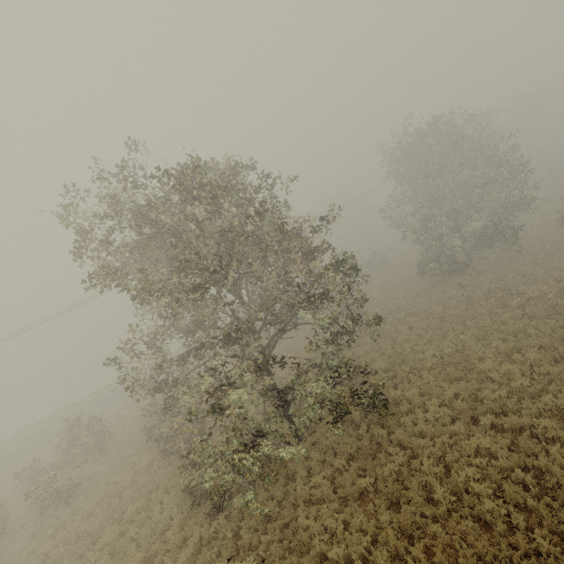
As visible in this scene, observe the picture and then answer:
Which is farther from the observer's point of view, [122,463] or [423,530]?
[122,463]

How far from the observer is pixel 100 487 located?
16.8 metres

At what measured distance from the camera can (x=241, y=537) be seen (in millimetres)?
10688

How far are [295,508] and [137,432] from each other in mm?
16069

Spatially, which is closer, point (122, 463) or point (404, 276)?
point (122, 463)

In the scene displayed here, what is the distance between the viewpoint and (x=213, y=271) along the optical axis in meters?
9.05

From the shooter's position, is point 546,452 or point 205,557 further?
point 205,557

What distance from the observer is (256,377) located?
10523 millimetres

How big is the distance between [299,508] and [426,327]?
45.5 feet

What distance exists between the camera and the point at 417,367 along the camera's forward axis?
15.9 meters

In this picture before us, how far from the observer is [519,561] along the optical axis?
22.7 feet

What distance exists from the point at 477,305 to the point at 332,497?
1647cm

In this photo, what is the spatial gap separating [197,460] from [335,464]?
5729mm

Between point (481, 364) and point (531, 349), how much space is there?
2.49 metres

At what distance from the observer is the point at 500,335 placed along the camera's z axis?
15.6 m

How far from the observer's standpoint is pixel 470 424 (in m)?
11.2

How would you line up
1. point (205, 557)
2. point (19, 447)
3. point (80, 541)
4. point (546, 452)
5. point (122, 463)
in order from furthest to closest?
point (19, 447) > point (122, 463) > point (80, 541) > point (205, 557) > point (546, 452)

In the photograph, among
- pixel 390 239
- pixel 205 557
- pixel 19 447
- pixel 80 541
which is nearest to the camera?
pixel 205 557

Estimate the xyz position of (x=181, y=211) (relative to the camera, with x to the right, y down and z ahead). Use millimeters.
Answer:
(-3081, -2185, 8688)

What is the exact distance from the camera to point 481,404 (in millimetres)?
12023

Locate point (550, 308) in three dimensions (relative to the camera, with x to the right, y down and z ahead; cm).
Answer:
(1477, 148, 1552)
